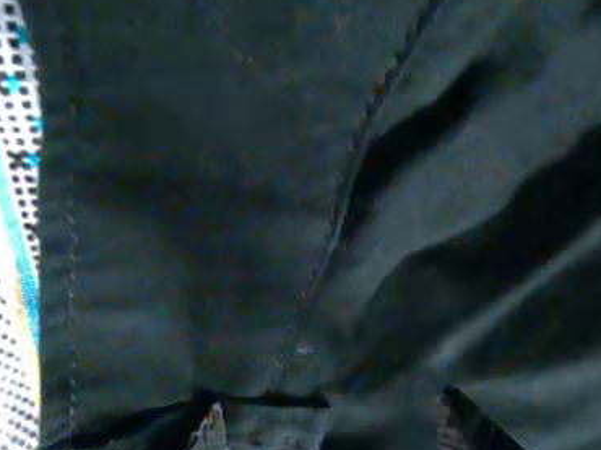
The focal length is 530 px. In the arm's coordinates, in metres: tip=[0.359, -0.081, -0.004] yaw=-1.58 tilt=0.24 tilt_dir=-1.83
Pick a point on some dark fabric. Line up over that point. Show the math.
Dark fabric: at (442, 160)
Spot straight below the gripper: (315, 368)
Offset right in the picture ≈ 0.025 m
Offset up in the picture ≈ 0.041 m
Picture right, in the arm's axes = (cos(yaw), sin(yaw)) = (cos(-1.58), sin(-1.58)) = (-0.009, -1.000)
Picture up, in the arm's axes = (-sin(yaw), cos(yaw)) = (1.000, -0.009)
Move = offset right · picture right + offset up · picture up = 0.025 · (-0.009, -1.000) + 0.041 · (1.000, -0.009) = (0.041, -0.025) m
New position = tip + move = (0.359, -0.081) + (0.041, -0.025) = (0.400, -0.106) m
Distance to move = √(0.041² + (-0.025)²) = 0.048 m
Lined up to begin with (within 0.02 m)? 0.048 ≥ 0.02, so no
